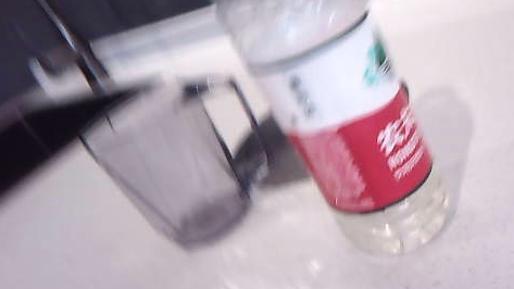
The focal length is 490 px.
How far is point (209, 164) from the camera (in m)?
0.341
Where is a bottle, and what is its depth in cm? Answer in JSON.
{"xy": [291, 10], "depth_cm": 19.7}
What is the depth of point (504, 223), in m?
0.260
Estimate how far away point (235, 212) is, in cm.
36.0
